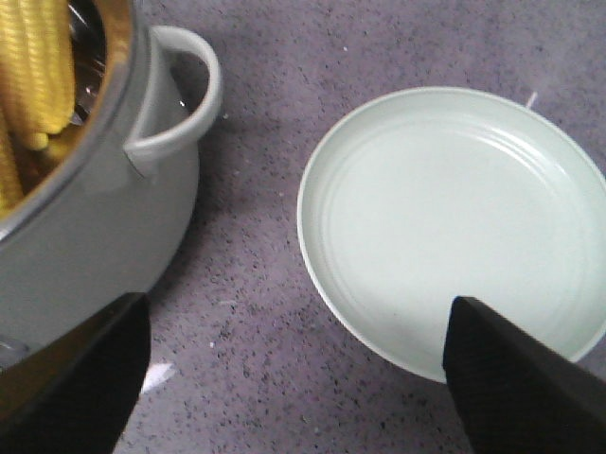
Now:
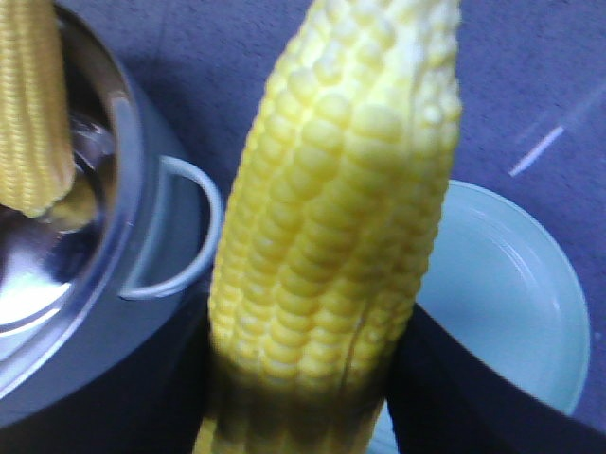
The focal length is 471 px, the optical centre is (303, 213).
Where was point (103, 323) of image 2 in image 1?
[111, 183]
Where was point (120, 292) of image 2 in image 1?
[124, 145]
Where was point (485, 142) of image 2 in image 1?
[475, 68]
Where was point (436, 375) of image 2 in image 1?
on the gripper
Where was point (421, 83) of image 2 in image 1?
out of view
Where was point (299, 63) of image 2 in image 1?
out of view
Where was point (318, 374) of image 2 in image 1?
out of view
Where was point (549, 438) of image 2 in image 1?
on the gripper
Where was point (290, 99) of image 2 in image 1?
out of view
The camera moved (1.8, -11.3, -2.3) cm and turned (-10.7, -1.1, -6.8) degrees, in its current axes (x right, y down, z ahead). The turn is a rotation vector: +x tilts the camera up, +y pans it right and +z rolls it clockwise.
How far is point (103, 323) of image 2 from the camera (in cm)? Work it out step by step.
Match in image 1: (111, 183)
Lens distortion: small
Without the rotation = (111, 183) rotated by (10.7, 1.1, 6.8) degrees = (125, 70)
Shift in y = 70 − 323 = -253 px
Pixels from centre = 70 − 213 = -143 px
Depth = (focal length × move down − pixels from centre × move ahead) ÷ shift = (471 × (-11.3) − (-143) × (-2.3)) ÷ (-253) = (-5322.3 − 328.9) ÷ (-253) = -5651.2 ÷ (-253) = 22.3 cm
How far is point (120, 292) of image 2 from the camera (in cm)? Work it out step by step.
Match in image 1: (124, 145)
Lens distortion: small
Without the rotation = (124, 145) rotated by (10.7, 1.1, 6.8) degrees = (141, 31)
Shift in y = 31 − 292 = -261 px
Pixels from centre = 31 − 213 = -182 px
Depth = (focal length × move down − pixels from centre × move ahead) ÷ shift = (471 × (-11.3) − (-182) × (-2.3)) ÷ (-261) = (-5322.3 − 418.6) ÷ (-261) = -5740.9 ÷ (-261) = 22.0 cm
